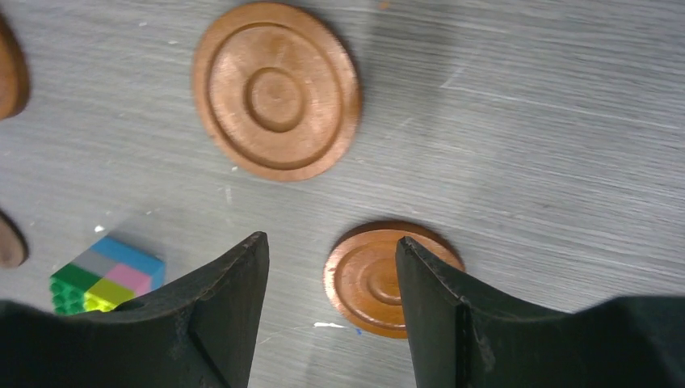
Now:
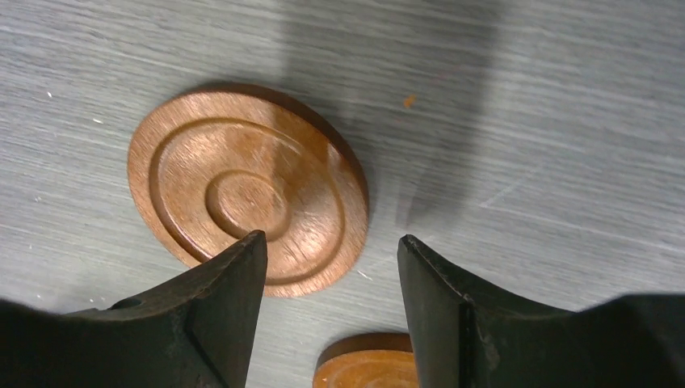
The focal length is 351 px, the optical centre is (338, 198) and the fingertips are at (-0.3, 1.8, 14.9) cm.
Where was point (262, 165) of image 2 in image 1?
[286, 62]
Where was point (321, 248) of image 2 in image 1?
[324, 133]
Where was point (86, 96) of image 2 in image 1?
[166, 23]
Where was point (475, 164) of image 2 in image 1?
[433, 51]
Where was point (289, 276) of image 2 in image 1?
[302, 162]
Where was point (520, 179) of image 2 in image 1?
[466, 60]
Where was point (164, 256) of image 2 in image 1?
[211, 160]
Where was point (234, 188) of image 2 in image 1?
[265, 86]
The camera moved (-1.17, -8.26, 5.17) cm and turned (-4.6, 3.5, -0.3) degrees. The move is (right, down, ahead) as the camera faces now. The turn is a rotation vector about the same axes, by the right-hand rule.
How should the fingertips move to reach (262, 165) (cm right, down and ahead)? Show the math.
Same point in image 1: (286, 62)
Lens distortion: small
Without the rotation = (286, 62) rotated by (4.6, -3.5, 0.3) degrees = (262, 26)
Disparity in y = 26 - 165 = -139 px
Pixels from centre = 26 - 198 = -172 px
Depth = (focal length * move down - pixels from centre * move ahead) / disparity = (351 * (-8.26) - (-172) * 5.17) / (-139) = (-2899.26 - (-889.24)) / (-139) = -2010.02 / (-139) = 14.5 cm
Right of the camera = (x - centre x) * depth / focal length = (262 - 338) * 14.5 / 351 = -3.1 cm
Down from the camera = (y - centre y) * depth / focal length = (165 - 198) * 14.5 / 351 = -1.4 cm
From the fingertips = (right, down, depth) - fingertips = (-3.1, -1.4, 14.5) - (-0.3, 1.8, 14.9) = (-2.8, -3.2, -0.4) cm
Between the fingers? no
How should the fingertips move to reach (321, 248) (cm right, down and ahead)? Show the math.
Same point in image 1: (324, 133)
Lens distortion: small
Without the rotation = (324, 133) rotated by (4.6, -3.5, 0.3) degrees = (302, 103)
Disparity in y = 103 - 248 = -145 px
Pixels from centre = 103 - 198 = -95 px
Depth = (focal length * move down - pixels from centre * move ahead) / disparity = (351 * (-8.26) - (-95) * 5.17) / (-145) = (-2899.26 - (-491.15)) / (-145) = -2408.11 / (-145) = 16.6 cm
Right of the camera = (x - centre x) * depth / focal length = (321 - 338) * 16.6 / 351 = -0.8 cm
Down from the camera = (y - centre y) * depth / focal length = (248 - 198) * 16.6 / 351 = 2.4 cm
From the fingertips = (right, down, depth) - fingertips = (-0.8, 2.4, 16.6) - (-0.3, 1.8, 14.9) = (-0.5, 0.6, 1.7) cm
Between the fingers? maybe
